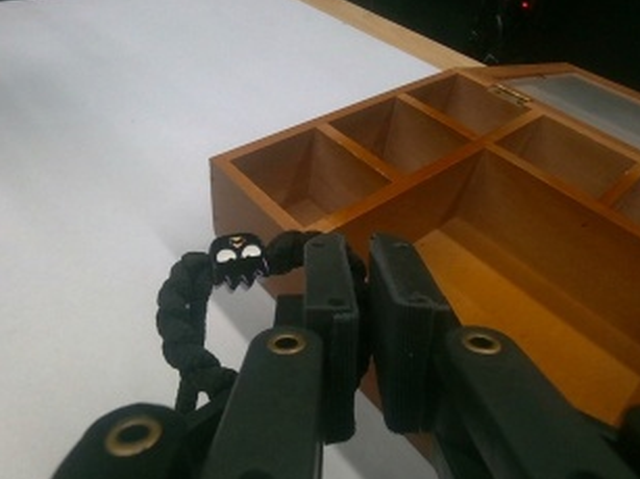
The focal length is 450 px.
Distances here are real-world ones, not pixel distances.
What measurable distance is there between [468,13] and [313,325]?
1.690 metres

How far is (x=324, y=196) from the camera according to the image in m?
0.252

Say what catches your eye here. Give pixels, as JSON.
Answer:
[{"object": "bracelet", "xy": [186, 294]}]

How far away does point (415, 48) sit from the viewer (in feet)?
1.659

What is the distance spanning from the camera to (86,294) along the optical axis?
0.676 feet

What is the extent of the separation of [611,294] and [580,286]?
0.014m

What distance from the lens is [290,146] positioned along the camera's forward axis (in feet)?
0.753

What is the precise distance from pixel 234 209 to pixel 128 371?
82 millimetres

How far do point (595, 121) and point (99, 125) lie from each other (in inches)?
13.66

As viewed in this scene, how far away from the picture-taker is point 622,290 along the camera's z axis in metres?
0.215

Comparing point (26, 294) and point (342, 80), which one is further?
point (342, 80)

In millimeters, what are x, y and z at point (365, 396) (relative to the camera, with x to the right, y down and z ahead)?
(19, 66, 189)

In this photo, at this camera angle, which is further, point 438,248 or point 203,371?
point 438,248

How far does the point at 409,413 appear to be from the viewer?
0.247 feet

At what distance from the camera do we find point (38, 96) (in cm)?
32.1

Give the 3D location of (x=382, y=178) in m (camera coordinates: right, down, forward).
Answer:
(0.029, -0.029, 0.214)

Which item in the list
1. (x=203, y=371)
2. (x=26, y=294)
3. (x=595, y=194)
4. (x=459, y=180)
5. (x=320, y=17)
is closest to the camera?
(x=203, y=371)

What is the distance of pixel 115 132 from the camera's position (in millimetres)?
302
